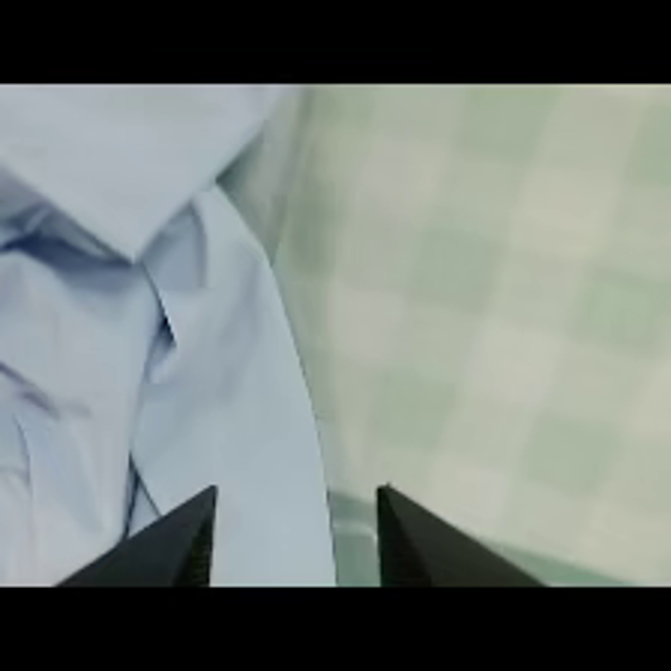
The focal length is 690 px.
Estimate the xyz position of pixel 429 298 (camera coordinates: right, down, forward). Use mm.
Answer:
(69, -37, 339)

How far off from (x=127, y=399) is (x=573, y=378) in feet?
0.707

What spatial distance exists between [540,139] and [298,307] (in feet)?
0.454

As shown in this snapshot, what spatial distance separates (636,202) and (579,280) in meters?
0.040

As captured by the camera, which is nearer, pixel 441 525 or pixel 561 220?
pixel 441 525

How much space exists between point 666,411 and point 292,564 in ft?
0.640

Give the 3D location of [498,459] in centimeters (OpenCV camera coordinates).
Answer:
(10.5, 4.3, 34.6)

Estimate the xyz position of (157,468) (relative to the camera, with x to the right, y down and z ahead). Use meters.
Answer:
(-0.068, 0.048, 0.351)

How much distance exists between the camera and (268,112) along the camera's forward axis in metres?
0.340

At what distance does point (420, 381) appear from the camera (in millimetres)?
349

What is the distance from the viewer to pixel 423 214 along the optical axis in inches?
13.02

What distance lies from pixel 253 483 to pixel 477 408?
121 millimetres

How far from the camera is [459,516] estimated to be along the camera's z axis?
0.358 meters

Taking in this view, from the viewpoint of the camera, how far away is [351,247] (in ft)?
1.130

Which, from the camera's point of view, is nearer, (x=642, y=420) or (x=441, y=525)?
(x=441, y=525)

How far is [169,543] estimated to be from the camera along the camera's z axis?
15.1 cm

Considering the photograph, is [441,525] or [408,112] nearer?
[441,525]

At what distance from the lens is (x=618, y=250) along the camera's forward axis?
31.0cm

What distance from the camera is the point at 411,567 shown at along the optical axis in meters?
0.162

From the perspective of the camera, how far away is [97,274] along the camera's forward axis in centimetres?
34.2

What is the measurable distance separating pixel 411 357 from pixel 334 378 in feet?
0.139
